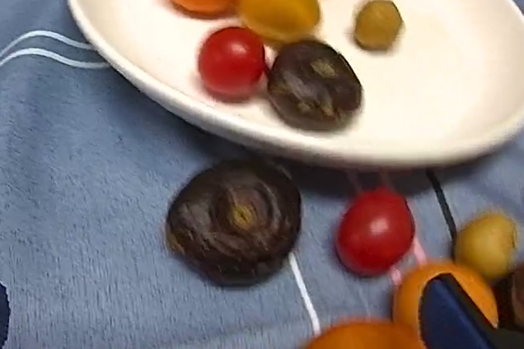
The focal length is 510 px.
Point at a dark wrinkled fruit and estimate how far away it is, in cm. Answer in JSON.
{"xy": [236, 221], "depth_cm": 16.3}
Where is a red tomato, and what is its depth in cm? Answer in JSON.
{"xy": [231, 60], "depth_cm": 19.7}
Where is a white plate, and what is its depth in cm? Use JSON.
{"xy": [460, 83], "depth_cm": 24.6}
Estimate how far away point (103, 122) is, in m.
0.210
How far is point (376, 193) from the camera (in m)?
0.172
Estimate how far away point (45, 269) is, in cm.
16.3
